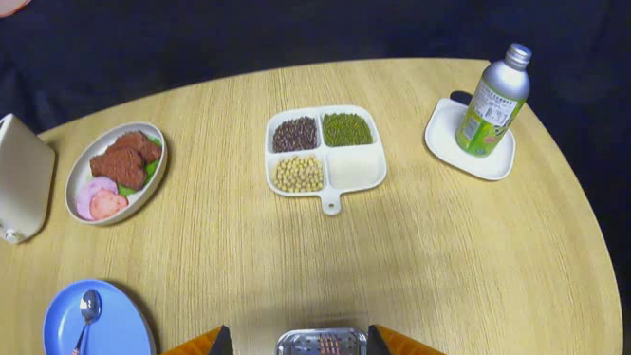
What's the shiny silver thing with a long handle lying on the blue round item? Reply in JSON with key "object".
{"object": "spoon"}
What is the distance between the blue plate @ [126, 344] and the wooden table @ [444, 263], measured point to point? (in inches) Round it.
15
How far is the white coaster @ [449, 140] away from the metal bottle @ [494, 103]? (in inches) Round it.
4
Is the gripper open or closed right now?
The gripper is open.
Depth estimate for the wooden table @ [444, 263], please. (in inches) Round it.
12
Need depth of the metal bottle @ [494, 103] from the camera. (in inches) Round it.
12
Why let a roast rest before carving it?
Resting lets the juices settle back into the meat so fewer run out when it's cut.
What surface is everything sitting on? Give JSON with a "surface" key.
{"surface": "light wooden table"}
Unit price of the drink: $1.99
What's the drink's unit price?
The drink's unit price is $1.99.
